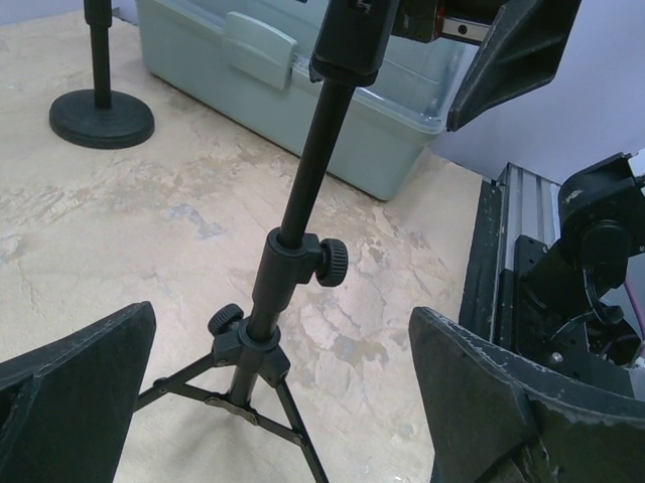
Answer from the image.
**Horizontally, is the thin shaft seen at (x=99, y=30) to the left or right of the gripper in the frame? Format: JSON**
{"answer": "left"}

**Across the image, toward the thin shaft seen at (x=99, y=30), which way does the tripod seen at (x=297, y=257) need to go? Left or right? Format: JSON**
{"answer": "left"}

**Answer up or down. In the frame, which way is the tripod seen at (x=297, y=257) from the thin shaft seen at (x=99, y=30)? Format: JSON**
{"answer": "down"}

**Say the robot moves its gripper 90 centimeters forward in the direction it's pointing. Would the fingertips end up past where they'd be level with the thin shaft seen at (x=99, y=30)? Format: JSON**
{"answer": true}

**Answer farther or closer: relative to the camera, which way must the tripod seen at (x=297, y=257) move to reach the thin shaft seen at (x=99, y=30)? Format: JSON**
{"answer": "farther"}

